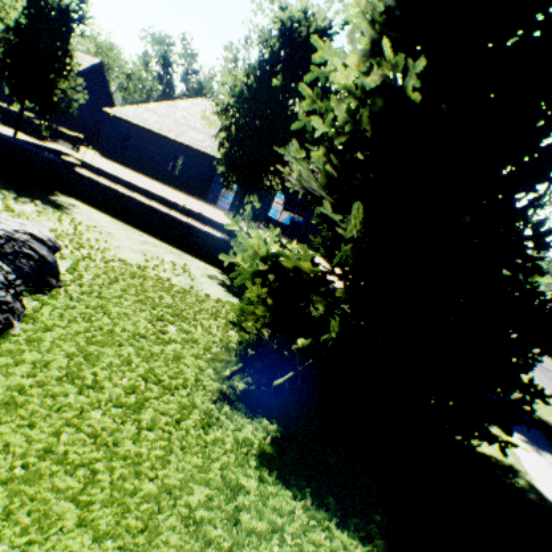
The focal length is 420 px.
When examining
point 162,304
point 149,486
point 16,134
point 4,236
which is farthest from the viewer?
point 16,134

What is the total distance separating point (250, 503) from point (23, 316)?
3.34m

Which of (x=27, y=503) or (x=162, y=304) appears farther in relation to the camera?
(x=162, y=304)

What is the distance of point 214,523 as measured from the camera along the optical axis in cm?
307

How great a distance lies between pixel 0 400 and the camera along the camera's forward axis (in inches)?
127

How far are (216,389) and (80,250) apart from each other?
15.5 feet

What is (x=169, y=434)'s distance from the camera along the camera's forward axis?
12.6 ft

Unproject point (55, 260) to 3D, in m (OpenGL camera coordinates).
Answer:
(-3.25, 0.22, -6.01)

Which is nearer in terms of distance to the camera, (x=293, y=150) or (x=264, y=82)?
(x=293, y=150)

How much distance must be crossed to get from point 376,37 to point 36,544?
20.4 ft

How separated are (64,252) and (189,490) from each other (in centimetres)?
585

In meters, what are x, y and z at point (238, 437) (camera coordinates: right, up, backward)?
(-0.41, -1.66, -4.29)

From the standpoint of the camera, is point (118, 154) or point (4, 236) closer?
point (4, 236)

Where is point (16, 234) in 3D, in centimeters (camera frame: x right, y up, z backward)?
(-354, 57, -556)

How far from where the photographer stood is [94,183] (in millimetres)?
13044

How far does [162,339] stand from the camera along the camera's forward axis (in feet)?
18.8

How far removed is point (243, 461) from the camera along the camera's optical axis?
3902 mm

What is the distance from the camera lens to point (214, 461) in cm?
373

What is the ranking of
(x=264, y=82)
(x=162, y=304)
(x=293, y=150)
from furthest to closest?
(x=264, y=82), (x=162, y=304), (x=293, y=150)

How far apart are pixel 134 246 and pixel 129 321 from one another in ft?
16.2

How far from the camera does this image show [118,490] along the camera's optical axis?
2968 mm

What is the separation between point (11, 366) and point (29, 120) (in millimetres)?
27364

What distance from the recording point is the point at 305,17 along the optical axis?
1188 centimetres
